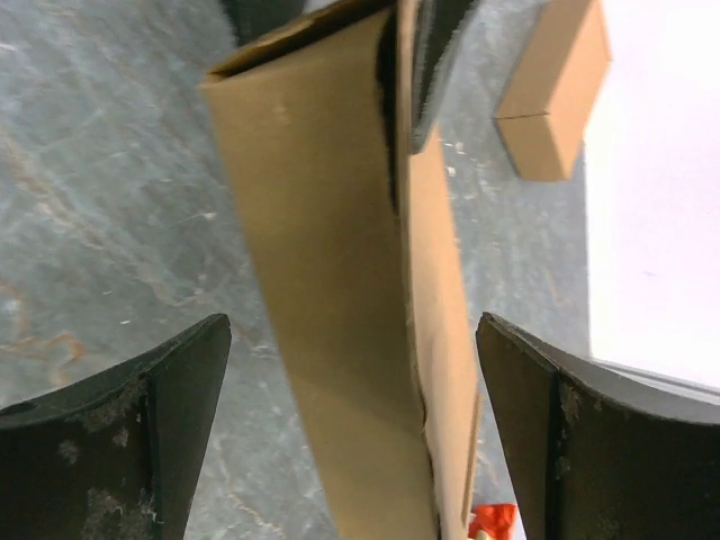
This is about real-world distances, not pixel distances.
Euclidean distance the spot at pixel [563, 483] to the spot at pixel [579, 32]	47.5 cm
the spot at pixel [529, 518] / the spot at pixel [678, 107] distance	65.3 cm
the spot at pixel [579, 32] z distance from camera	43.0 cm
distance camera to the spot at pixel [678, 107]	56.7 cm
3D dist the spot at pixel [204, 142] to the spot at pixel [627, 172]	64.1 cm
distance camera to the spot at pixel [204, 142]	22.3 cm
